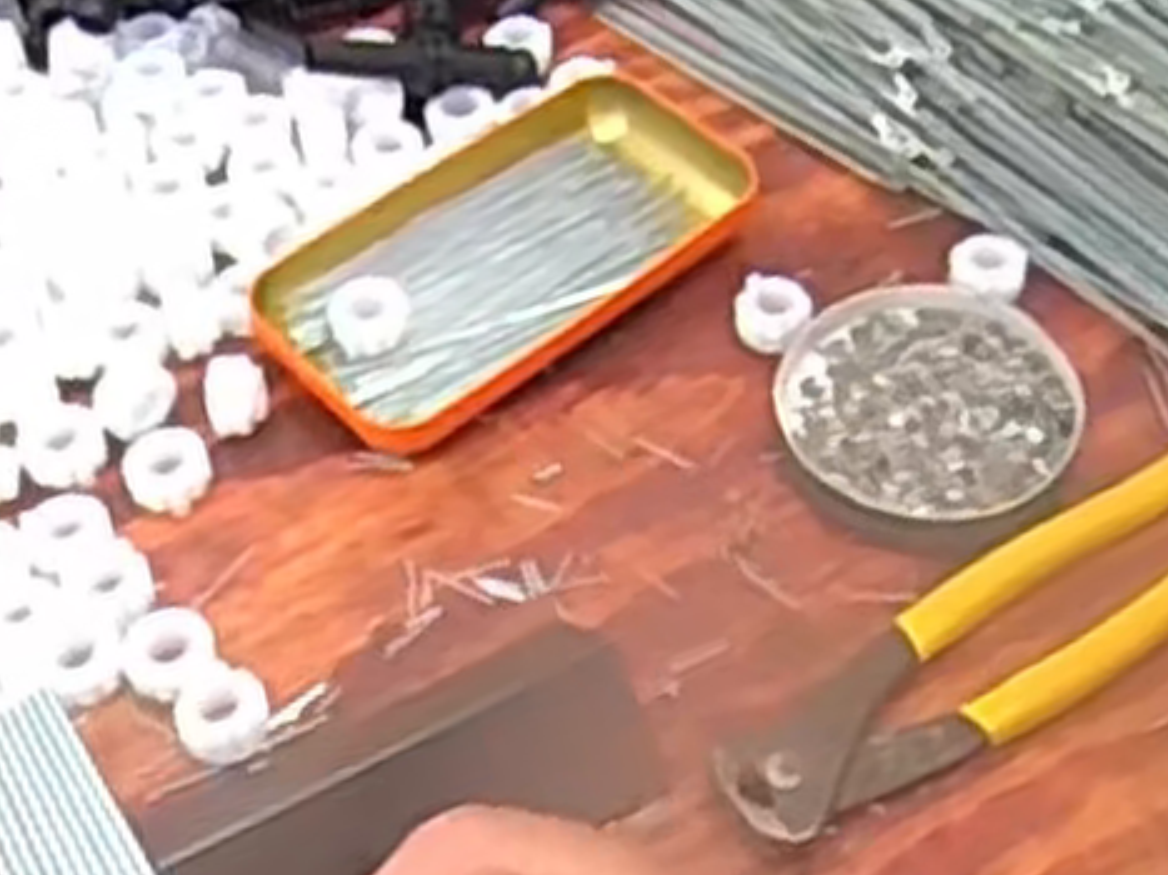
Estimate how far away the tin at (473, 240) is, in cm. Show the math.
Edges: (304, 390), (694, 119)
Actual span: about 14.0 cm
Span in the image = sqrt((694 - 304)^2 + (390 - 119)^2) = 475 px
Focal length: about 1960 px
Depth = focal length * actual span / span in the image = 1960 * 14.0 / 475 = 57.8 cm
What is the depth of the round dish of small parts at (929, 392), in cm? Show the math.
Edges: (773, 406), (1086, 406)
Actual span: about 8.6 cm
Span in the image = 1086 - 773 = 313 px
Depth = focal length * actual span / span in the image = 1960 * 8.6 / 313 = 53.9 cm
